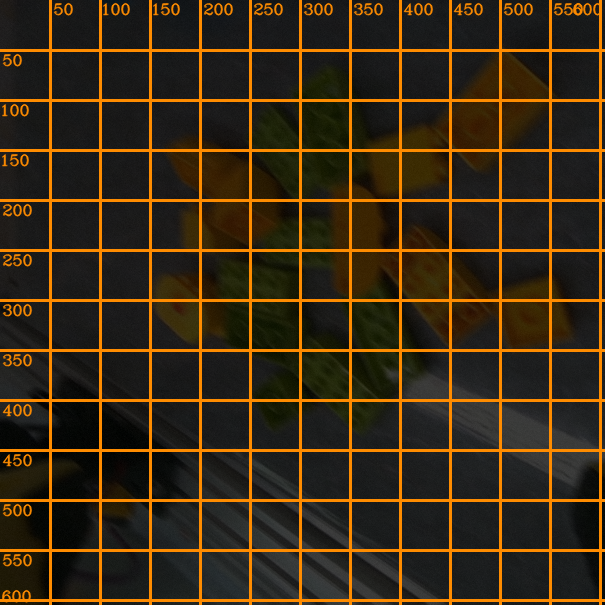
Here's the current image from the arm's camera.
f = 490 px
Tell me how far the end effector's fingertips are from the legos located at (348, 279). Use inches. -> 7.7 inches
